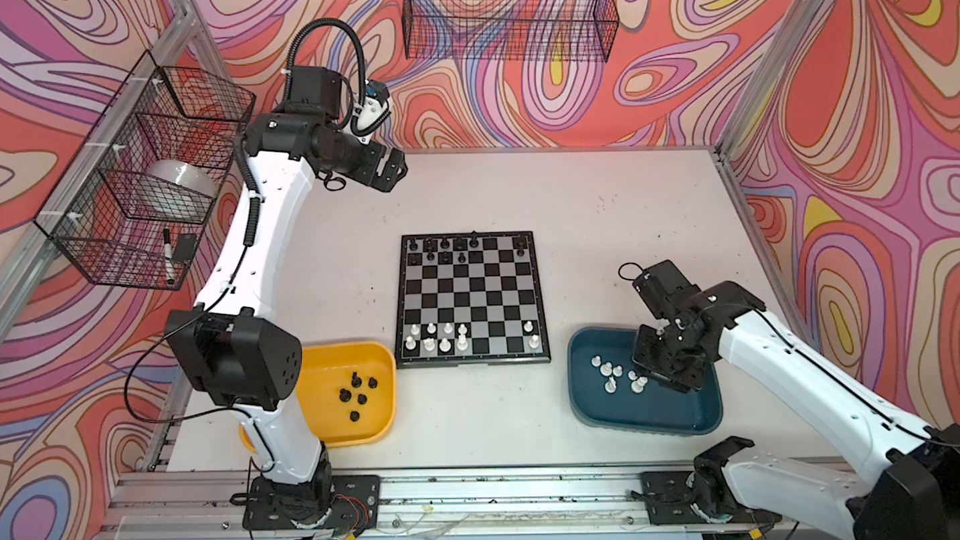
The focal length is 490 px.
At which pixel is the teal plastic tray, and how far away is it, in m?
(605, 395), 0.857 m
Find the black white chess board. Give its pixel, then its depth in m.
(465, 298), 0.956 m
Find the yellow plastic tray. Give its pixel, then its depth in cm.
(348, 391), 85.0 cm
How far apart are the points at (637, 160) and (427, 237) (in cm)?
60.6
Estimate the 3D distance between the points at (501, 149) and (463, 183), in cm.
13.4
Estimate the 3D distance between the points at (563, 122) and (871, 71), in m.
0.60
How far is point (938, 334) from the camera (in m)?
0.70
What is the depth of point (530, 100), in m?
1.18
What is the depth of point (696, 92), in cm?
116.5
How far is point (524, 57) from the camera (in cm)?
110.0
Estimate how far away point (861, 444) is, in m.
0.43
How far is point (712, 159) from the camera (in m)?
1.25
